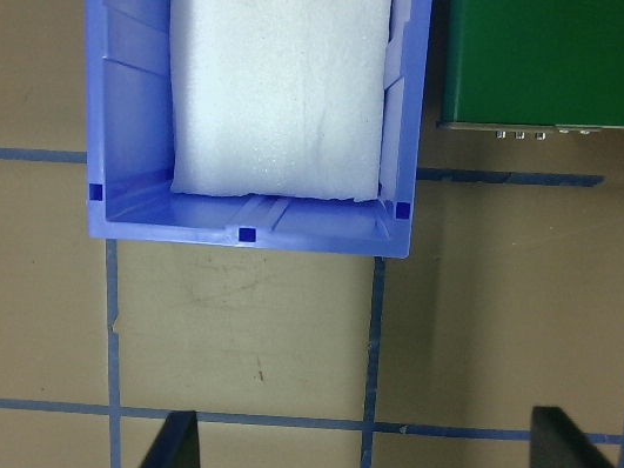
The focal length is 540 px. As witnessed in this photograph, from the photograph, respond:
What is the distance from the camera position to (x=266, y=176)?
437mm

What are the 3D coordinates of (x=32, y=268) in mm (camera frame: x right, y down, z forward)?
(-253, 31, 497)

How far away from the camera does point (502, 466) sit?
1.689 ft

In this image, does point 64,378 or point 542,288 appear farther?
point 64,378

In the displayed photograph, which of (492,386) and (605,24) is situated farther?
(492,386)

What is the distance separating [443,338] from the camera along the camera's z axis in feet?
1.617

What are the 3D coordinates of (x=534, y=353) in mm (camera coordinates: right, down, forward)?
(201, 108, 492)

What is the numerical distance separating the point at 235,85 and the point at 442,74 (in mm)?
167

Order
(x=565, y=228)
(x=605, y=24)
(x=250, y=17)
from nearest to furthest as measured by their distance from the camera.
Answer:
(x=605, y=24) → (x=250, y=17) → (x=565, y=228)

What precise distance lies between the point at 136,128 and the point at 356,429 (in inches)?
13.08

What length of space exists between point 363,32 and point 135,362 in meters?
0.354

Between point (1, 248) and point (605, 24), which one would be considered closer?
point (605, 24)

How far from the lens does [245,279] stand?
49.0cm

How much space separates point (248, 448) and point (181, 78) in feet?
1.123

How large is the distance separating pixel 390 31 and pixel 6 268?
395mm

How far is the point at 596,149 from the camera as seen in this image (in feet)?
1.493

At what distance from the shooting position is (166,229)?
1.114ft

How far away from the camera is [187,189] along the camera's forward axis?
441mm

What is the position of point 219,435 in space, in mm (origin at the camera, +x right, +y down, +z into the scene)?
(-88, 191, 521)

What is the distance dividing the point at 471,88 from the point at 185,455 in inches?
12.75

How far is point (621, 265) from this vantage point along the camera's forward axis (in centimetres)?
47.3

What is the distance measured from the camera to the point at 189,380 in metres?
0.511

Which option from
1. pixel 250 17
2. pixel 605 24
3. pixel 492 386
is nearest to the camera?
pixel 605 24
